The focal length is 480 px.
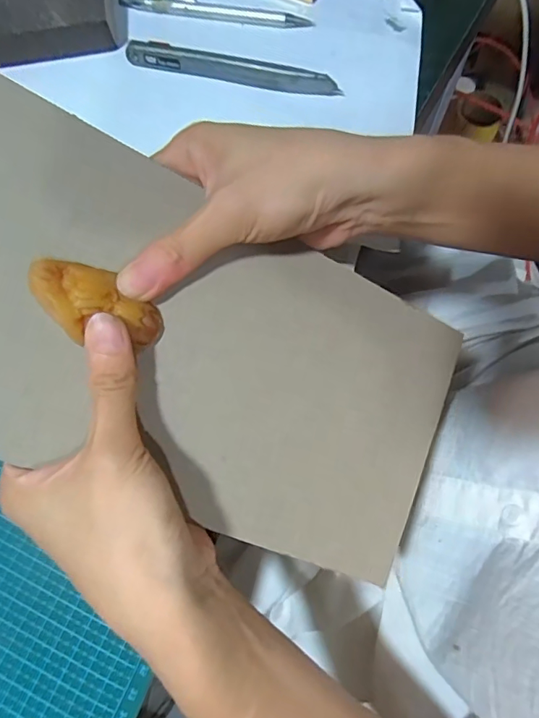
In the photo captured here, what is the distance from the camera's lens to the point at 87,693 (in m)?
0.227

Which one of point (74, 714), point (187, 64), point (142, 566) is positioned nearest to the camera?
point (142, 566)

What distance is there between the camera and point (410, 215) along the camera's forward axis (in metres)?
0.230

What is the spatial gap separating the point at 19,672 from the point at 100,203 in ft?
0.735

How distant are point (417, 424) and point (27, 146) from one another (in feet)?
0.760

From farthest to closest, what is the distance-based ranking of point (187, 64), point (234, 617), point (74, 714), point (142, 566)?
point (187, 64), point (74, 714), point (234, 617), point (142, 566)

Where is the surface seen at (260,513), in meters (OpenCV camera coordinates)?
(-0.004, 0.074, 0.228)

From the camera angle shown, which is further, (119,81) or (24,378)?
(119,81)

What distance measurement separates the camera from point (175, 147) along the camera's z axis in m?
0.223

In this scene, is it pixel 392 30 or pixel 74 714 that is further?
pixel 392 30

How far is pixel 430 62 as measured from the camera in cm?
33.5

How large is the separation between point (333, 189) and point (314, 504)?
148mm

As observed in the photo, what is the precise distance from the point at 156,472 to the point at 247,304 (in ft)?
0.294

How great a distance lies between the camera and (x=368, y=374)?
248 millimetres

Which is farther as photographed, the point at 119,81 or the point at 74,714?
the point at 119,81

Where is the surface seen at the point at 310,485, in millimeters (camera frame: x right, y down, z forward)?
(20, 62, 236)

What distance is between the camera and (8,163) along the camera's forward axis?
202mm

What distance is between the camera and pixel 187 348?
0.221 m

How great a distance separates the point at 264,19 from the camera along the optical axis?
13.33 inches

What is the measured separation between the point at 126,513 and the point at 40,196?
138mm

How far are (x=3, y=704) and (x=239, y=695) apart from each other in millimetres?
124

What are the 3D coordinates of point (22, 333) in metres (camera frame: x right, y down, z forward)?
(-0.105, -0.011, 0.203)

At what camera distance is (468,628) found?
0.256 metres
